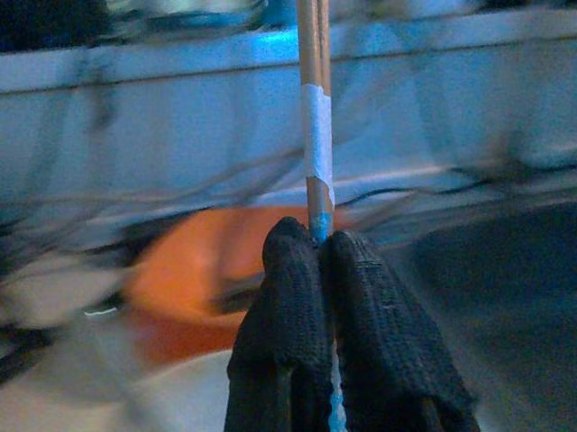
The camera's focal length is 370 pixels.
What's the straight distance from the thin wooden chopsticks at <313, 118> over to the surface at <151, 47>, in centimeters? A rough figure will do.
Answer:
around 34 cm
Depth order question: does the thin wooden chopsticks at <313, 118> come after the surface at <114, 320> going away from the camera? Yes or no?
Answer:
no
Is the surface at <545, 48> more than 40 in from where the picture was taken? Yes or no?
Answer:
no
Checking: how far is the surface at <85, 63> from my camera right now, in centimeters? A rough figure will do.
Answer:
around 37 cm
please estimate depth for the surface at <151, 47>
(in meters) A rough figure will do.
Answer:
around 0.38 m
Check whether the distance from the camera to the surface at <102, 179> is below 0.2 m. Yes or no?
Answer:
no
